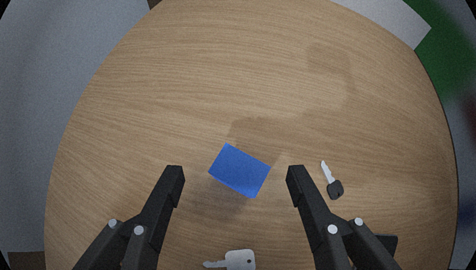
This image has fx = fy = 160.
fingertips → the key seen at column 235, row 260 (metres) = 0.087
horizontal and vertical TCP correction for the spot at column 392, row 81 (metres) = 0.316 right, 0.064 up
distance, fingertips to the key seen at column 332, row 183 (metres) = 0.109
TCP lateral offset to the block seen at column 239, row 171 (metres) = 0.003 right
the spot at column 110, row 158 distance (gripper tips) (metres) = 0.152
distance from fingertips to the spot at column 103, row 133 (metres) = 0.180
